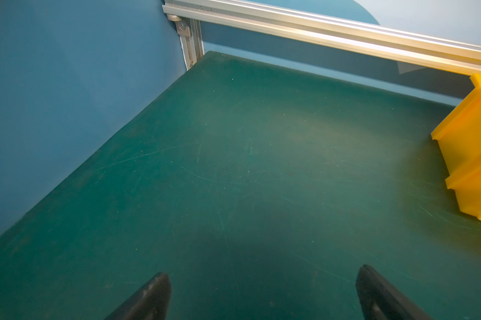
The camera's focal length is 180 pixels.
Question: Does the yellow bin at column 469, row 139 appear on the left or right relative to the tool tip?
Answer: right

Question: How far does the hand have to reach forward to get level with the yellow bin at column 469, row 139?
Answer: approx. 15.1 cm

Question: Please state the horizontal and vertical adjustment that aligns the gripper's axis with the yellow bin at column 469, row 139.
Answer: 25.8 cm to the right, then 2.1 cm up

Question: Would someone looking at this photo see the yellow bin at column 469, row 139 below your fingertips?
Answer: no

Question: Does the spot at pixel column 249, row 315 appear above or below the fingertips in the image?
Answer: below

